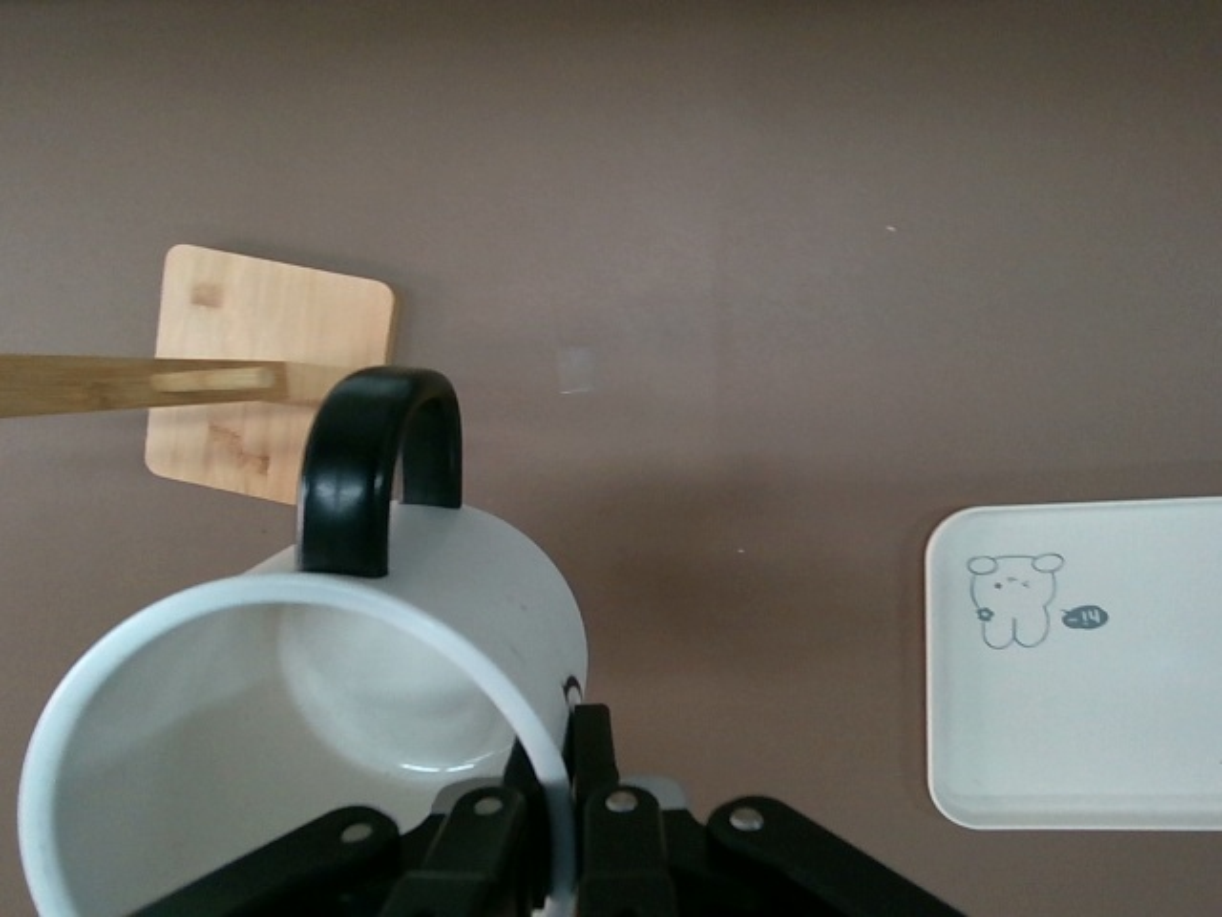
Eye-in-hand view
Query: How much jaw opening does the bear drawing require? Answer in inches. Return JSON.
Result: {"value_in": 1.9}
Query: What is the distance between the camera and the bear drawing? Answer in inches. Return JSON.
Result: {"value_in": 18.8}
